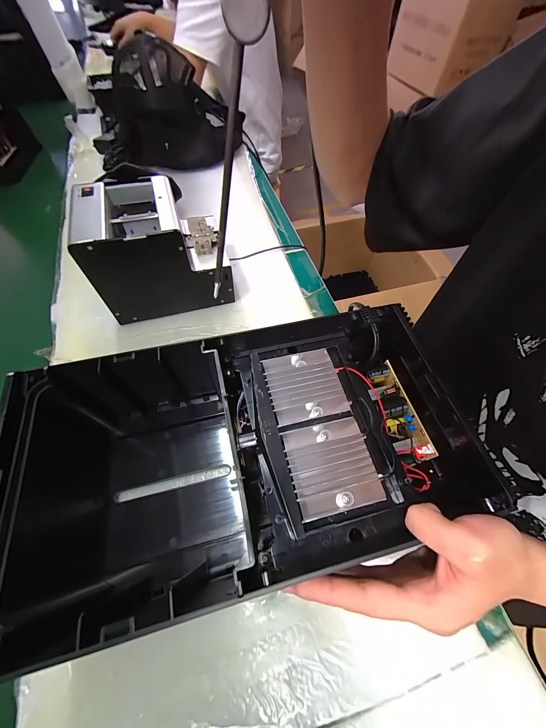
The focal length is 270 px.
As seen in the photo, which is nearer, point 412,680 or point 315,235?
point 412,680

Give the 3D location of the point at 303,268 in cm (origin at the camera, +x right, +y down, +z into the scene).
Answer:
(5.7, -17.8, 50.7)

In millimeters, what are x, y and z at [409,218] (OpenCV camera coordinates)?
(134, -142, 266)

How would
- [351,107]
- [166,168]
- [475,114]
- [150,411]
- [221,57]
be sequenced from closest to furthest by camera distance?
1. [475,114]
2. [351,107]
3. [150,411]
4. [166,168]
5. [221,57]

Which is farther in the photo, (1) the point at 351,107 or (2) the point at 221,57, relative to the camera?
(2) the point at 221,57

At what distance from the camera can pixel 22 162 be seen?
0.69 meters

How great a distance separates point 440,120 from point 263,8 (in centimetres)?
17.9

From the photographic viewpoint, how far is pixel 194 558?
26.5 cm

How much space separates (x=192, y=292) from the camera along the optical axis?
1.327 feet

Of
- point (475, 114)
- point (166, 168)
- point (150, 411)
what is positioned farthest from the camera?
point (166, 168)

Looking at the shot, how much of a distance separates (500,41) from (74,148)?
2497 mm

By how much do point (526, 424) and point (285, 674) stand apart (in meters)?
0.29

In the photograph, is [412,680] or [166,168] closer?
[412,680]

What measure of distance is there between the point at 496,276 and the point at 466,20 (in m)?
2.42

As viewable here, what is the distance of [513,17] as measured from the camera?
1616mm

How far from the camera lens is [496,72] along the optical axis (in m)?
0.19

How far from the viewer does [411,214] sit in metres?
0.26

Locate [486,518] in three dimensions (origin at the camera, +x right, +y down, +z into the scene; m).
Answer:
(0.134, 0.097, 0.170)

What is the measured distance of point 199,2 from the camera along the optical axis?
66.2 cm

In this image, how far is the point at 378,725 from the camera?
22.1 cm

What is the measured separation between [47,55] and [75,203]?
771 mm

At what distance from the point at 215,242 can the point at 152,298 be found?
12.3cm

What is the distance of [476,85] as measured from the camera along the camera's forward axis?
0.653 feet
